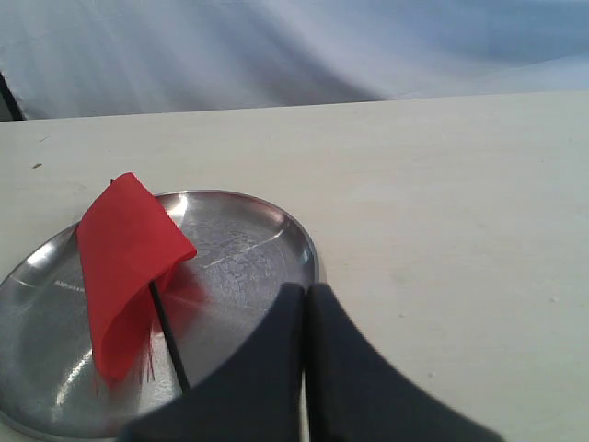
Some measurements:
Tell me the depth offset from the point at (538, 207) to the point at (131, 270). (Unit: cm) -8.8
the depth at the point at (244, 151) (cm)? 59.2
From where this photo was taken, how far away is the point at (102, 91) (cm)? 111.9
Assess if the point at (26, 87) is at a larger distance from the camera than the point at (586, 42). Yes.
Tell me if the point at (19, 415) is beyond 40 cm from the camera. No.
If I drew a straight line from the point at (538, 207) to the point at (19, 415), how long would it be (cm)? 45.8
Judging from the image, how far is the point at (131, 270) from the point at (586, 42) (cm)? 94.3
